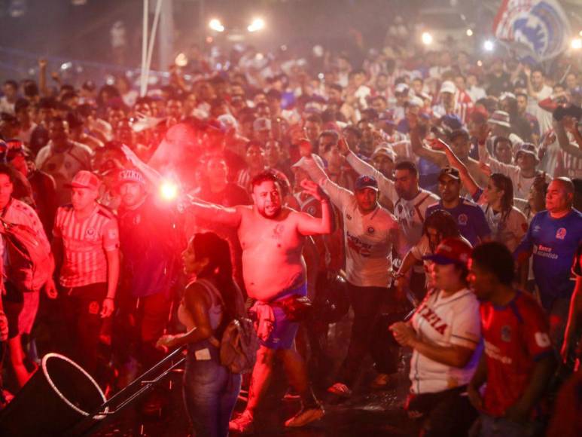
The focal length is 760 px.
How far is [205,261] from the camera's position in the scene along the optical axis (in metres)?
5.25

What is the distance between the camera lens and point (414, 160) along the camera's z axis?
11.0m

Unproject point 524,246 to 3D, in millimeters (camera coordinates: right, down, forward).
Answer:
(2243, 271, 7305)

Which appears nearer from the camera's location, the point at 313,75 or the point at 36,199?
the point at 36,199

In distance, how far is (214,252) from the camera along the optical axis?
208 inches

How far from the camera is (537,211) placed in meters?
8.24

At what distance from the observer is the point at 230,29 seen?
3384cm

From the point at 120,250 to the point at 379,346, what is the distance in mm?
2924

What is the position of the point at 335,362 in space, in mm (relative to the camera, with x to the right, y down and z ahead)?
(494, 1595, 8453)

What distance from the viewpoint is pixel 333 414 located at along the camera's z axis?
22.7 ft

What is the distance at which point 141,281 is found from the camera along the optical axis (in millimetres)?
7480

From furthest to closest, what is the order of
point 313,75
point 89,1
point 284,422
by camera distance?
1. point 89,1
2. point 313,75
3. point 284,422

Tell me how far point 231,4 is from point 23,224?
28328mm

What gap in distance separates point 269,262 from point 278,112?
953cm

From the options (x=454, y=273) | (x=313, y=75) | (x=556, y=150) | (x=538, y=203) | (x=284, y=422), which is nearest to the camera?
(x=454, y=273)

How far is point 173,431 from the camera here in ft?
21.3

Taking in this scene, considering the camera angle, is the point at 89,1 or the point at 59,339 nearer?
the point at 59,339

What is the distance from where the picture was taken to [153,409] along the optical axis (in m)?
6.73

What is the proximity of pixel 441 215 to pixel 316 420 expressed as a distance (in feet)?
6.95

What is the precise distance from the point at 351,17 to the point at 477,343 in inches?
1165

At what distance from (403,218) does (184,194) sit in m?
2.62

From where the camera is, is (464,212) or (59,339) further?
(59,339)

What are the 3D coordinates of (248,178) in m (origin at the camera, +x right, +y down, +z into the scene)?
(-0.59, -0.56, 10.52)
